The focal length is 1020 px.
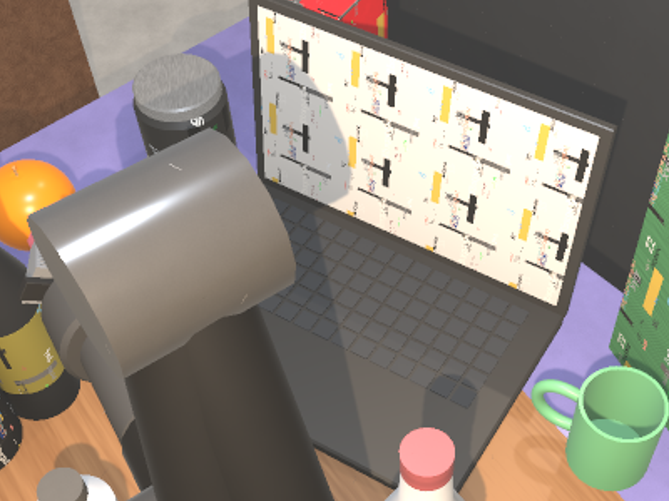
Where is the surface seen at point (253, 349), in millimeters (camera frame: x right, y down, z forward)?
(-35, 44, 449)

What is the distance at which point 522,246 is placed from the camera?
839 mm

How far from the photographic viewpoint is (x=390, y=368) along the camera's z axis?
83.6 cm

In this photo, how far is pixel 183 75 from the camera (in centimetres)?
95.4

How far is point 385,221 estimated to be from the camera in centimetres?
91.5

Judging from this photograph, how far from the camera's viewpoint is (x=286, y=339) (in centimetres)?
86.1

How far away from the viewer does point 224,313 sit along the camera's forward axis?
430 mm

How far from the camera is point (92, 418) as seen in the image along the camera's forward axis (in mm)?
837

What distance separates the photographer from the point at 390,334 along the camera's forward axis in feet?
2.812

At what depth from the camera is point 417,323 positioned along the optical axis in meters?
0.863
